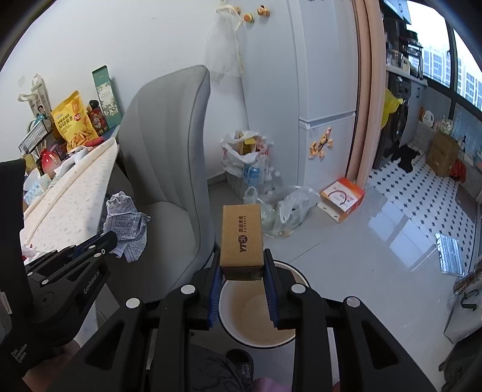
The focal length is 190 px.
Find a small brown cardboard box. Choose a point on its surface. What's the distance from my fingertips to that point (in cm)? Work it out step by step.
Where the fingertips would meet: at (242, 258), depth: about 12.9 cm
Small brown cardboard box: at (241, 261), depth: about 10.2 cm
Forward = object depth - fingertip depth = 10.2 - 12.9 = -2.7 cm
Right of the fingertips: about -0.1 cm
Down from the fingertips: about -0.5 cm
Distance = sqrt(forward^2 + right^2 + down^2) = sqrt((-2.7)^2 + (-0.1)^2 + (-0.5)^2) = 2.7 cm
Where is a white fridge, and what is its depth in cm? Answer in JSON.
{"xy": [300, 53], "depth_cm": 50.0}
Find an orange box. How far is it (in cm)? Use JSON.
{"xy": [342, 197], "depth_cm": 99.8}
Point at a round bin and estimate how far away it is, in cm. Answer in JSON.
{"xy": [243, 313], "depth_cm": 59.2}
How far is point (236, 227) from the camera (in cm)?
11.6
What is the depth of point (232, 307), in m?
0.516
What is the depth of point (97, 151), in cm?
42.9
